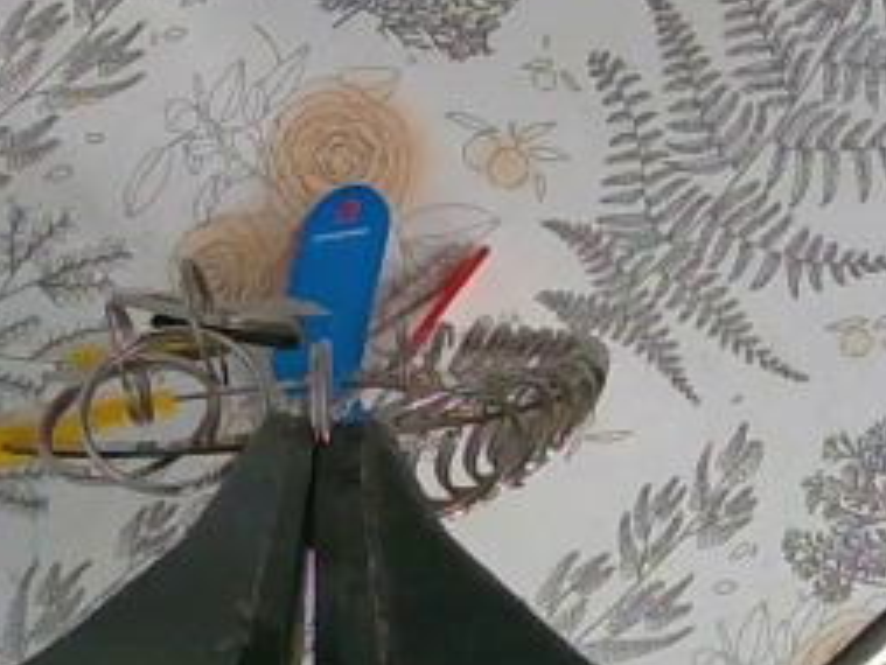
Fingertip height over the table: 20.4 centimetres.
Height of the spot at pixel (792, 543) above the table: 0.0 centimetres.
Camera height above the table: 35.3 centimetres.
